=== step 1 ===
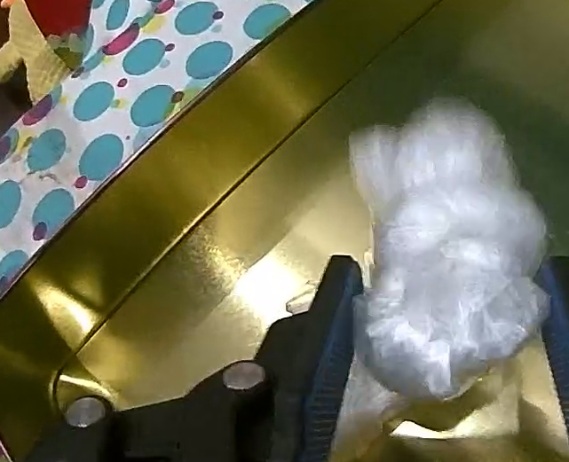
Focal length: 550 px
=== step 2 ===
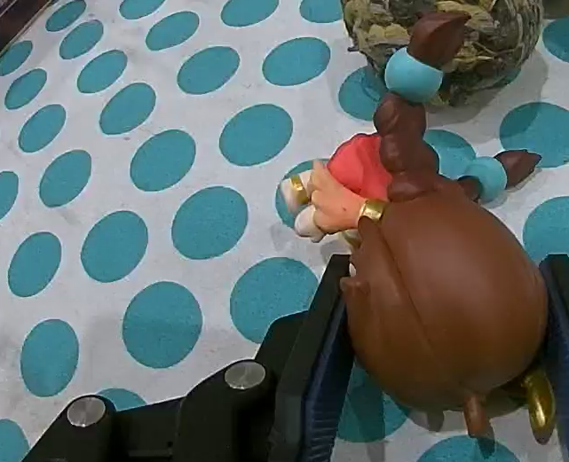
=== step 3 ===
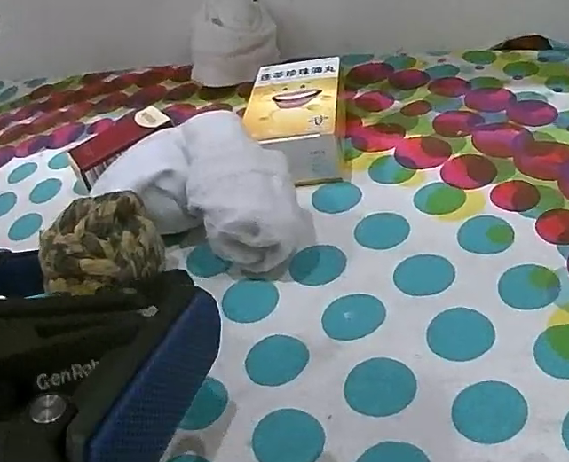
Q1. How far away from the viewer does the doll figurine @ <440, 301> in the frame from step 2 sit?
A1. 8.7 cm, roughly.

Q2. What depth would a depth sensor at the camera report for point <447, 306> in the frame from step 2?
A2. 8.7 cm or so.

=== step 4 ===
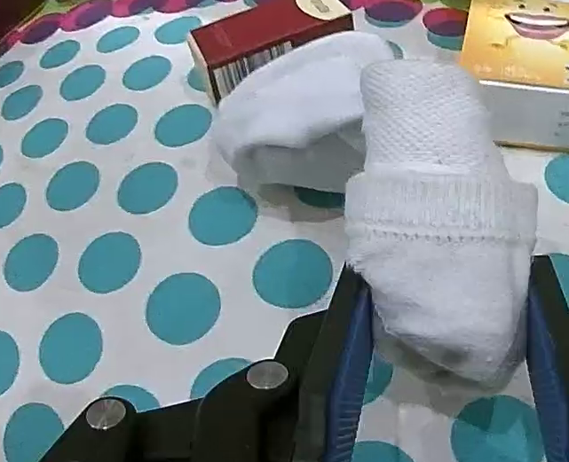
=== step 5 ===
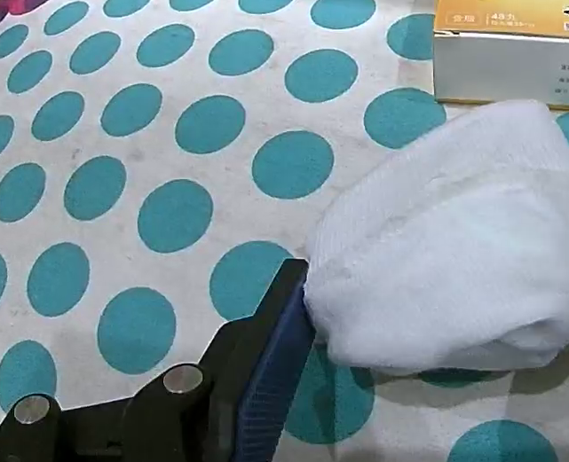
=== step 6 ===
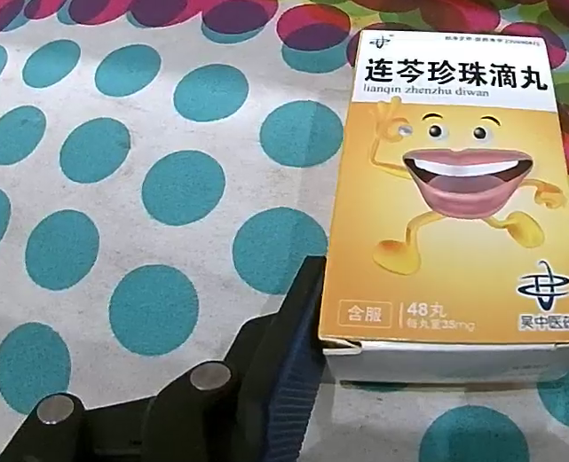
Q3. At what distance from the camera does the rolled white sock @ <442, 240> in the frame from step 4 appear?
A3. It's about 10.5 cm away.

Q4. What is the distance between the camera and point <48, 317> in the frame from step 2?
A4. Around 16.0 cm.

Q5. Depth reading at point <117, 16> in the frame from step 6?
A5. Maybe 19.5 cm.

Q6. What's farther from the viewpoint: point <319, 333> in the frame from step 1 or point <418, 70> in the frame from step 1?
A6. Farther: point <418, 70> in the frame from step 1

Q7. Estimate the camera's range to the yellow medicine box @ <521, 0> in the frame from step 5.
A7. The depth is 13.3 cm.

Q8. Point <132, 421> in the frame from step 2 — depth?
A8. Roughly 8.5 cm.

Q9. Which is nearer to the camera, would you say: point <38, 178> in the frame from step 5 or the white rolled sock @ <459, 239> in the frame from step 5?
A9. That's the white rolled sock @ <459, 239> in the frame from step 5.

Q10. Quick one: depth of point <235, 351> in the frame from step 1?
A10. Approximately 18.6 cm.

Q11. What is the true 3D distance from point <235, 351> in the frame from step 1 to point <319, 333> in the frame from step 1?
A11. ~9.6 cm

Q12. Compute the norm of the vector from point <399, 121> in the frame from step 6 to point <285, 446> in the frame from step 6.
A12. About 7.4 cm, straight-line.

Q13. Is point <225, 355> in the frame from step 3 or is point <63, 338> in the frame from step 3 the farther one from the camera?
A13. Point <225, 355> in the frame from step 3 is more distant.

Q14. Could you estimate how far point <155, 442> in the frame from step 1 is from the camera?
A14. Its depth is about 8.2 cm.

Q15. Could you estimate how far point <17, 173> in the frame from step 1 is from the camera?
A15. Close to 25.5 cm.

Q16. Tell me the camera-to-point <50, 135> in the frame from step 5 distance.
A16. Point <50, 135> in the frame from step 5 sits about 19.3 cm away.

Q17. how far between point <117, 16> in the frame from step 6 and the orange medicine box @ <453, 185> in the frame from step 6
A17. About 15.1 cm apart.

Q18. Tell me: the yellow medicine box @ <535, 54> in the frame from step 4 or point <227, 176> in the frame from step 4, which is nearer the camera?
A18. The yellow medicine box @ <535, 54> in the frame from step 4.

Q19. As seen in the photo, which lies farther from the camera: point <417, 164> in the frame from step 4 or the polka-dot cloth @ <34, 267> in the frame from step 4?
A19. The polka-dot cloth @ <34, 267> in the frame from step 4.

